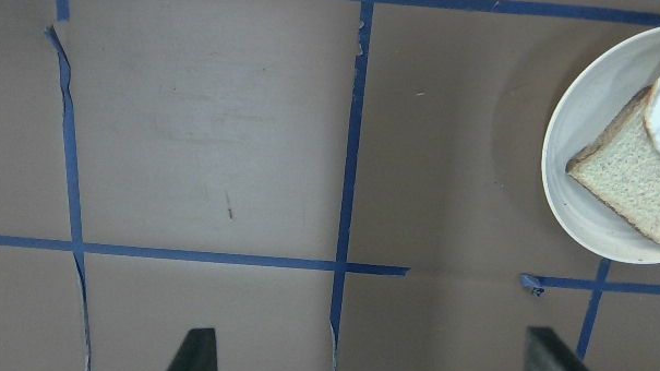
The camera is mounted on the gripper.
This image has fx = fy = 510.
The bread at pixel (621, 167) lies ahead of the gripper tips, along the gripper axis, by 258 mm.
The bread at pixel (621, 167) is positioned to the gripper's right.
